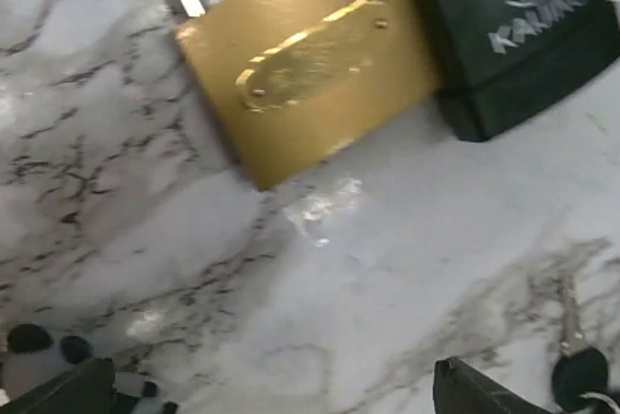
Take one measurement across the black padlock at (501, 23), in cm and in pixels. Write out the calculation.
Real span: about 5.5 cm
Edges: (428, 37), (609, 3)
Apparent span = sqrt((609 - 428)^2 + (37 - 3)^2) = 184 px
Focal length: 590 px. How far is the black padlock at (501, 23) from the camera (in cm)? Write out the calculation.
Depth = focal length * real span / apparent span = 590 * 5.5 / 184 = 17.6 cm
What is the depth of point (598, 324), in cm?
24.8
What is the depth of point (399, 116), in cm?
19.1
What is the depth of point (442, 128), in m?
0.197
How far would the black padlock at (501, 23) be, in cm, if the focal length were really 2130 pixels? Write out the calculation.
Depth = focal length * real span / apparent span = 2130 * 5.5 / 184 = 63.7 cm
